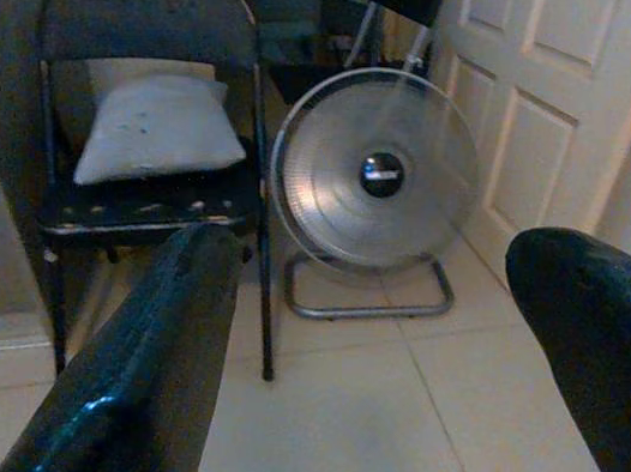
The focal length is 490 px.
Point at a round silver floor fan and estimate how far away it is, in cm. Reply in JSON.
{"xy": [374, 169], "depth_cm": 95.9}
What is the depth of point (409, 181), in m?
0.99
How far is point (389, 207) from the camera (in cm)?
99.7
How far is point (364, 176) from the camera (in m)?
0.96
